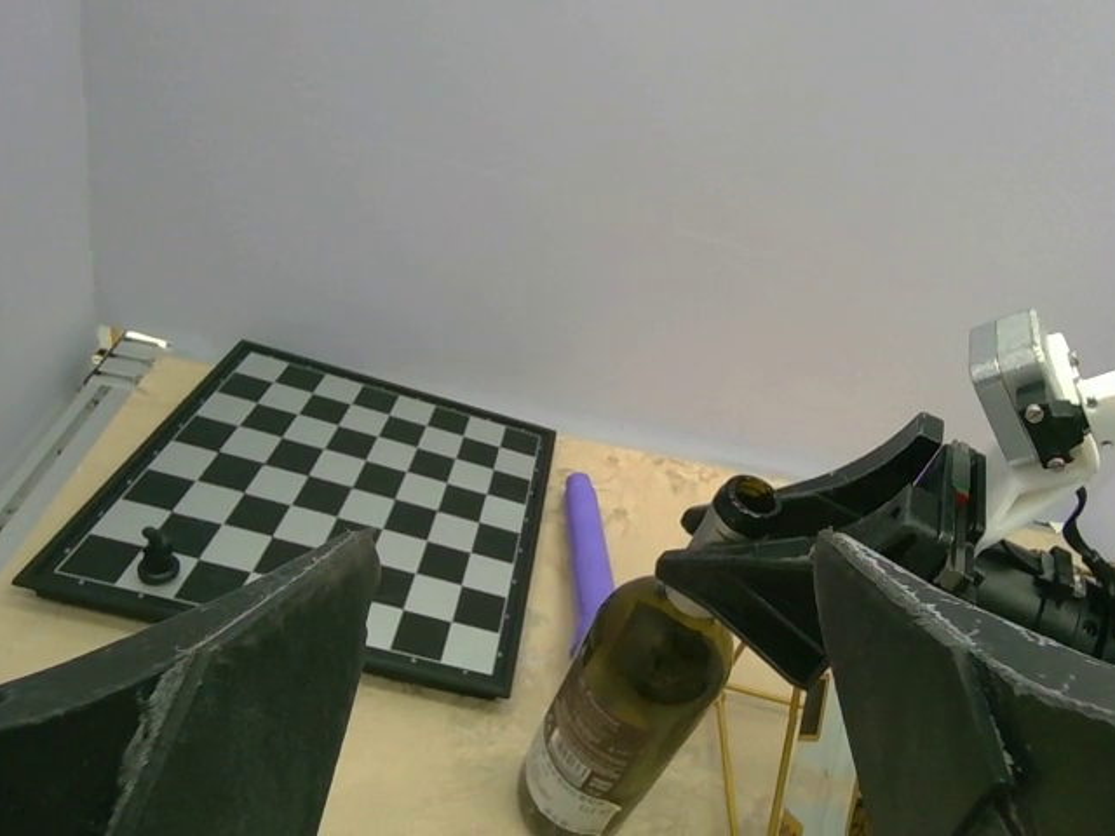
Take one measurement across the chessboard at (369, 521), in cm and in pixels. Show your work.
Actual size ≈ 31.4 cm
Opposite edges: (125, 465), (534, 559)
Apparent size = √((534 - 125)² + (559 - 465)²) = 420 px
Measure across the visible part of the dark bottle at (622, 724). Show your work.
Actual size ≈ 7.0 cm
Opposite edges: (561, 686), (673, 756)
Apparent size = √((673 - 561)² + (756 - 686)²) = 132 px
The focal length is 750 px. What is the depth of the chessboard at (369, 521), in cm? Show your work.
Depth = focal length × actual size / apparent size = 750 × 31.4 / 420 = 56.1 cm
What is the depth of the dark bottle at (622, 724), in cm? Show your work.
Depth = focal length × actual size / apparent size = 750 × 7.0 / 132 = 39.8 cm
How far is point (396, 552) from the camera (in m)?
0.57
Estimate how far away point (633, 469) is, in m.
0.79
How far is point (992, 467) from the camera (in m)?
0.26
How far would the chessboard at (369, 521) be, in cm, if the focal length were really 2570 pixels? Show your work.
Depth = focal length × actual size / apparent size = 2570 × 31.4 / 420 = 192.1 cm
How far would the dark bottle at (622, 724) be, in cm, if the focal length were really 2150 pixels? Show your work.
Depth = focal length × actual size / apparent size = 2150 × 7.0 / 132 = 114.0 cm
